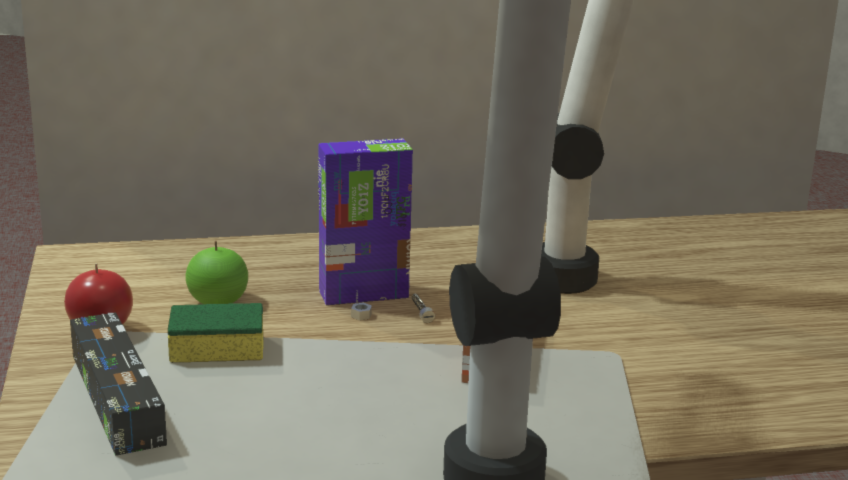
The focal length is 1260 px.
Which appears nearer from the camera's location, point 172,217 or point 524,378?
point 524,378

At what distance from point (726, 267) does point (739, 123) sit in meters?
0.364

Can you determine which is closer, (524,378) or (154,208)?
(524,378)

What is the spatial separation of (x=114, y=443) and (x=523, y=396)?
1.106ft

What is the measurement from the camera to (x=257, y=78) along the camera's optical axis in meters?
1.582

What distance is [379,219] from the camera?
1293 millimetres

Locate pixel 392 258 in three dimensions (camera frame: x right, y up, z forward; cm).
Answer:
(-3.3, -1.9, 131.4)

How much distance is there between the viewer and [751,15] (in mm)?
1679

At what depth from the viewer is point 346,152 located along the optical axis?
125.8 cm

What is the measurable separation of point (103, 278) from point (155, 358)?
96mm

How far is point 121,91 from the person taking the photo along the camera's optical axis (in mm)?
1555

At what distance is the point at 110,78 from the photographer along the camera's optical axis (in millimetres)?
1547

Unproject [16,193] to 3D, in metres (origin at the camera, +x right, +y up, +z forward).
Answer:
(-1.162, 0.133, 3.584)

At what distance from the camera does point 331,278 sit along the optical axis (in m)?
1.304

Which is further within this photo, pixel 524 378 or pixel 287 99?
pixel 287 99

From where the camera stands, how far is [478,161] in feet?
5.519

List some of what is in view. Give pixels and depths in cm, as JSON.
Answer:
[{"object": "nut", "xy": [361, 311], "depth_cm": 128.0}]

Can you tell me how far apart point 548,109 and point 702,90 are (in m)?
0.904
